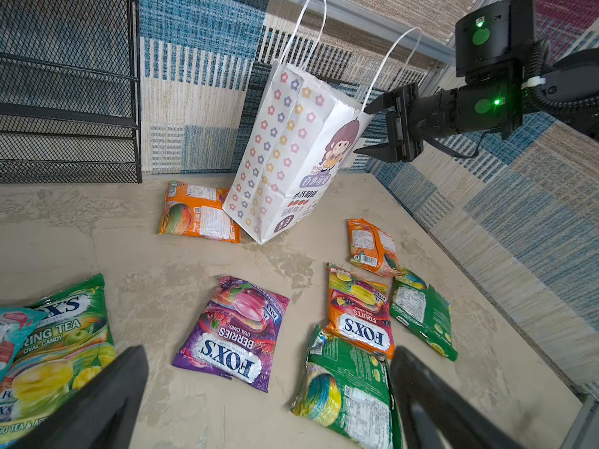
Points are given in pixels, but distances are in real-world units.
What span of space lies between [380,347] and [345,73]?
1.920ft

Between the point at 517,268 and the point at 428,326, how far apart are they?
1.168 feet

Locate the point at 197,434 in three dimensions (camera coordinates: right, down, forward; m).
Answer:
(-0.124, 0.237, 0.295)

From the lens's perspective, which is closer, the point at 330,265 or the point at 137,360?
the point at 137,360

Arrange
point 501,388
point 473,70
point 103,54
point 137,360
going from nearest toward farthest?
point 137,360
point 473,70
point 103,54
point 501,388

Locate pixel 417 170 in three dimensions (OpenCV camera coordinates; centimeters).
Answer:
(37.9, -16.8, 87.8)

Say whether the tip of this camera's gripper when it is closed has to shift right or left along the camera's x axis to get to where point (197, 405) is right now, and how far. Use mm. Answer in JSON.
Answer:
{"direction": "left", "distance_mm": 118}

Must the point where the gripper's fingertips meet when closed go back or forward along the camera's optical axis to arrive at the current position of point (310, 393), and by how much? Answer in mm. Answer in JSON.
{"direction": "forward", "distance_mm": 264}

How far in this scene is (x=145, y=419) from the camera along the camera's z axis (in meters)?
0.28

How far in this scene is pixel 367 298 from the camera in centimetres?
51.1

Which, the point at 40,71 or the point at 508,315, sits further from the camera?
the point at 508,315

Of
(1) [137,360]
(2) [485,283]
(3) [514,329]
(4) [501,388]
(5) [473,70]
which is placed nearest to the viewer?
(1) [137,360]

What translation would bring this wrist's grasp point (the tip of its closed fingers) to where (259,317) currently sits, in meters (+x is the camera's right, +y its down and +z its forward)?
(-0.050, 0.085, 0.290)

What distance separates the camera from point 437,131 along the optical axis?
366mm

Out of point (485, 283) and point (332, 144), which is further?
point (485, 283)

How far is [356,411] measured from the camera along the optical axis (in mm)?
368

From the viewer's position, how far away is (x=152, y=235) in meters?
0.43

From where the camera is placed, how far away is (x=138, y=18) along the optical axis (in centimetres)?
33.8

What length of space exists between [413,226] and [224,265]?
0.62 metres

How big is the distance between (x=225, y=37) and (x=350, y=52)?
30.7cm

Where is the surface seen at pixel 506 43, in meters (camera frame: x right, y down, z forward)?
(0.226, -0.187, 0.306)

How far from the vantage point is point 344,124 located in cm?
37.6

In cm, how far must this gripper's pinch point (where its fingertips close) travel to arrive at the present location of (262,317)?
30.9

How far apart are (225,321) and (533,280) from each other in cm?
74.3

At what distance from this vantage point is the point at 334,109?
33.5 centimetres

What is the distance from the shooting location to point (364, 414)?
370mm

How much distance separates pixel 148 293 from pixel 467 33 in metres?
0.54
